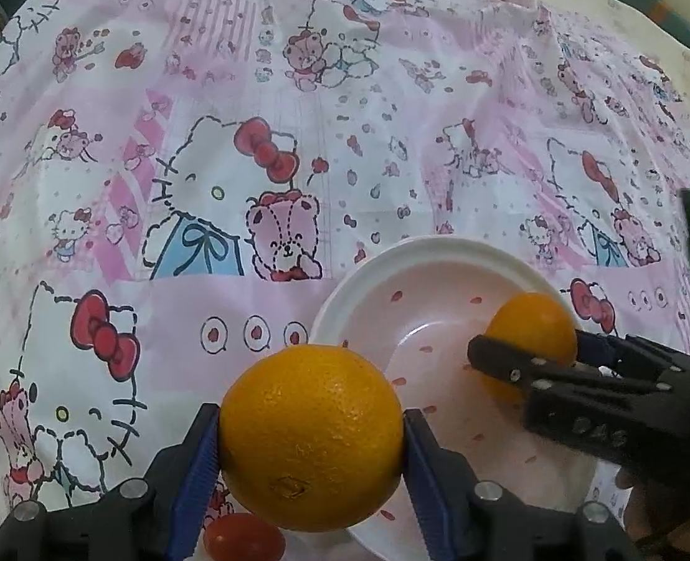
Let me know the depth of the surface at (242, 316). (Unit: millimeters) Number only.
194

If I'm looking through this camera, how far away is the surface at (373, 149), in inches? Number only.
10.2

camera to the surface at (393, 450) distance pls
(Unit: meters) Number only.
0.100

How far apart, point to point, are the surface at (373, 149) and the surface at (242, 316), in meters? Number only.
0.147

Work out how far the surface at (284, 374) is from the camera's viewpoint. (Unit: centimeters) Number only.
10.0

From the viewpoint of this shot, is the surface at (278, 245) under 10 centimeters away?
no

